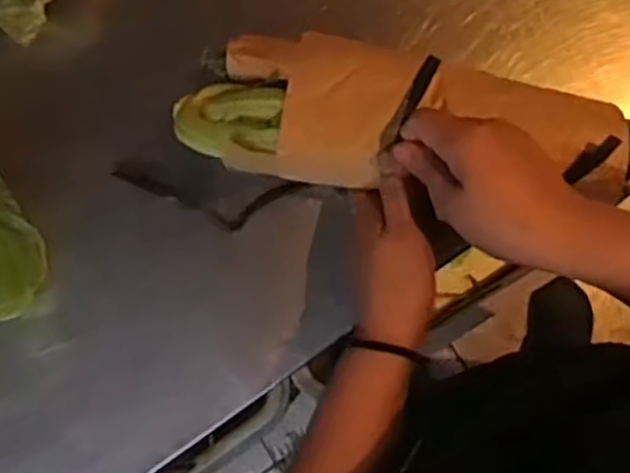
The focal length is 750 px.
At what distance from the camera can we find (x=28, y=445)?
1.951 ft

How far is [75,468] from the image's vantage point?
583 millimetres

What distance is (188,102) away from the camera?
0.518m

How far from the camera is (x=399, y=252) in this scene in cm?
44.0

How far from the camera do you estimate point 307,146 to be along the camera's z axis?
1.566 feet

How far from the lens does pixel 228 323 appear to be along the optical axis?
58.2 cm

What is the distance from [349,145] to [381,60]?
0.059 meters

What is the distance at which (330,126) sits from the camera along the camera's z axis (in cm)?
47.1

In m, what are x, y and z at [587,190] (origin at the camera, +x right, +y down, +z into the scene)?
(0.167, -0.028, 0.438)

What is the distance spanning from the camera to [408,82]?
47.2cm

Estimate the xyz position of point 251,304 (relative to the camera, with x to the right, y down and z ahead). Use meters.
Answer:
(-0.044, 0.047, 0.580)

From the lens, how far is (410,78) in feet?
1.556

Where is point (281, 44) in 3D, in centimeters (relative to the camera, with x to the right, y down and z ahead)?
(-2.1, -12.9, 49.1)
